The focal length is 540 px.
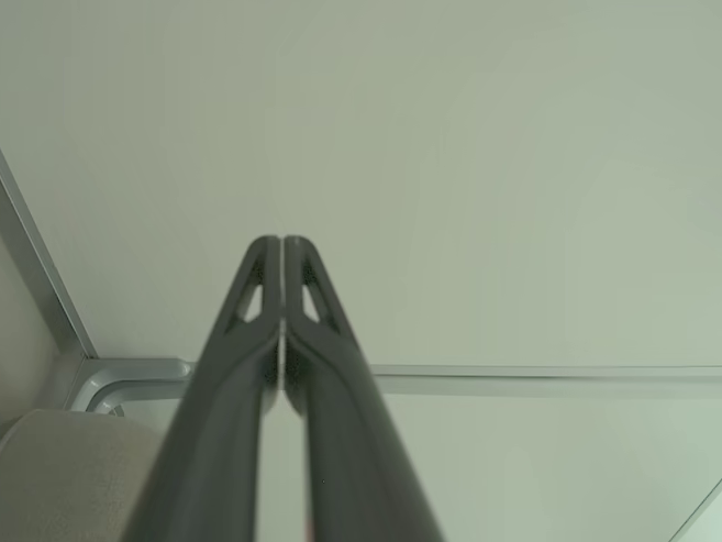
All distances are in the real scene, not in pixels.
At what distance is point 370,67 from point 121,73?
27.9 cm

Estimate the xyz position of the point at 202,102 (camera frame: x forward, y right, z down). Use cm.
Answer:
(58.2, -17.8, -19.4)

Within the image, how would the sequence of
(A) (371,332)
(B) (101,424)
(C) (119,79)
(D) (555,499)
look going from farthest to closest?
(D) (555,499) → (A) (371,332) → (B) (101,424) → (C) (119,79)

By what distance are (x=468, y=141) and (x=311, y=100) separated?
0.184m

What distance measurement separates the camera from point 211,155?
63.1 cm

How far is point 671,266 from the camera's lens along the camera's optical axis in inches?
29.73

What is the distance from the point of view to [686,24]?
0.534 meters

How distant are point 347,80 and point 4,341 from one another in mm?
630

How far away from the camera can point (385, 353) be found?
0.893 metres

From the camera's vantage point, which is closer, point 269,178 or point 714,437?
point 269,178

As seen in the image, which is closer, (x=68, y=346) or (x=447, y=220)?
(x=447, y=220)

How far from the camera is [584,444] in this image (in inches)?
40.84

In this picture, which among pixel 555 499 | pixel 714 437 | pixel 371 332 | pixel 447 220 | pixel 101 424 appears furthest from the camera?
pixel 555 499

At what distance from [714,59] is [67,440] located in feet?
2.607

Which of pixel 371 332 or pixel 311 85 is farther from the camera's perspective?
pixel 371 332

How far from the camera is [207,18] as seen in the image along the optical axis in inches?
20.38

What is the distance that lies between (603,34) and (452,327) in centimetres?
45.1

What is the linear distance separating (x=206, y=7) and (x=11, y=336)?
0.585 meters

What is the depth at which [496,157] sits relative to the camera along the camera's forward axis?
641 millimetres

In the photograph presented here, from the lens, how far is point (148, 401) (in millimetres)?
970

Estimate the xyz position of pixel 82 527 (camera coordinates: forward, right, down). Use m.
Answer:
(0.520, -0.278, 0.261)

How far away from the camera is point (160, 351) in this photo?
0.887 m

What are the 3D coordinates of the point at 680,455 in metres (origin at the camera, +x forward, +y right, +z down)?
(1.055, 0.553, 0.320)
